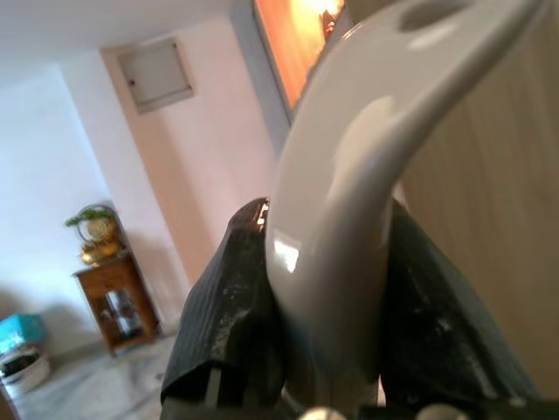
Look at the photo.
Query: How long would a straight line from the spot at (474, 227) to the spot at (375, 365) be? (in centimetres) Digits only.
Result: 89.5
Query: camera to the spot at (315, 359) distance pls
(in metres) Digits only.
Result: 0.064
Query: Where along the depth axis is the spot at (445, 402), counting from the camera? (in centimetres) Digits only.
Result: 7.5
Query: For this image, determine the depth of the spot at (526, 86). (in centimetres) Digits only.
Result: 80.0
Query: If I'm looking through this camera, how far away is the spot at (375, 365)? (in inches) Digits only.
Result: 2.6
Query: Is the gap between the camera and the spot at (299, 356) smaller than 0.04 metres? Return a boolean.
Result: False
